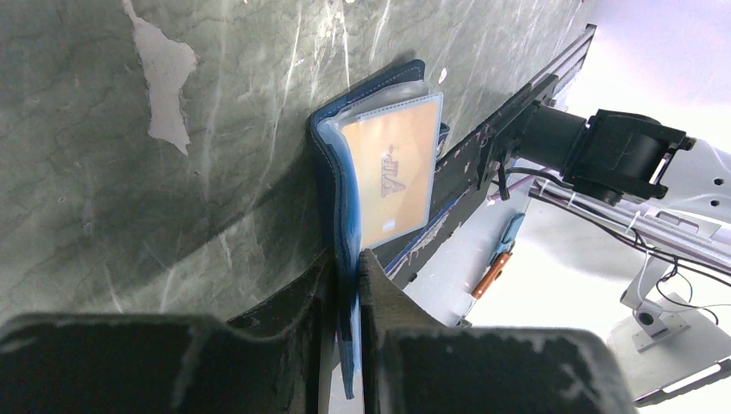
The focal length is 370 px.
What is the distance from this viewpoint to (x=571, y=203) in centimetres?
71.7

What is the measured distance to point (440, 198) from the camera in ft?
1.078

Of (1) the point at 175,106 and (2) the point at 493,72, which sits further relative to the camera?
(2) the point at 493,72

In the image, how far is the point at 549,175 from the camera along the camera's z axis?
1.500ft

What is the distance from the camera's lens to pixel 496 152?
0.387 meters

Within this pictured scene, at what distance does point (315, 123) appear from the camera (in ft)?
0.515

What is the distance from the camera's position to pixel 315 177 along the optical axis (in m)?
0.179

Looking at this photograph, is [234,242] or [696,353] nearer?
[234,242]

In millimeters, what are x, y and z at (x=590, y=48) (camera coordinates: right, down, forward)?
(365, -258, 592)

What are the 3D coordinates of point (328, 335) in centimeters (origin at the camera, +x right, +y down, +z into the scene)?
(-1.1, 3.8, 11.2)

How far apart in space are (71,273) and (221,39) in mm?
83

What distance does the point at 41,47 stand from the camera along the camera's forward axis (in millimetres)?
82

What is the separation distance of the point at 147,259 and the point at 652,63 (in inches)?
27.71

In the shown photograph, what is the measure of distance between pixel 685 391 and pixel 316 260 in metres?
0.708

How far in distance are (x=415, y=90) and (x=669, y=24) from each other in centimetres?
55.1

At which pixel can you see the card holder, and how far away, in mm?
(326,142), 150 mm

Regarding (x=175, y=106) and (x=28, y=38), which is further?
(x=175, y=106)

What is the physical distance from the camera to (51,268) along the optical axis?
0.336 ft
